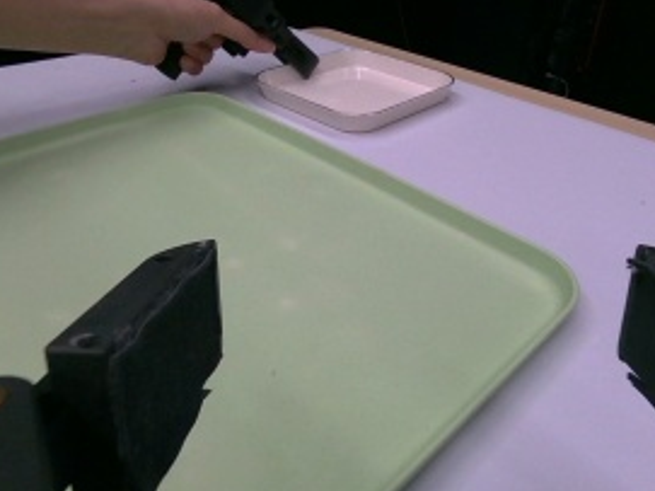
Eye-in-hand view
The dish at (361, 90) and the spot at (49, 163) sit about 11 inches from each other.
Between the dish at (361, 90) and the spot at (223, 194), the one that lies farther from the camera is the dish at (361, 90).
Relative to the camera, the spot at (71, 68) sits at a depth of 23 inches.
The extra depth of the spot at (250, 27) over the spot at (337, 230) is 6 inches.
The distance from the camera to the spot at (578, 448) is 8 inches.
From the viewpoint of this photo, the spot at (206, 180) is 15 inches away.
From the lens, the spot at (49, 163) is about 16 inches away.
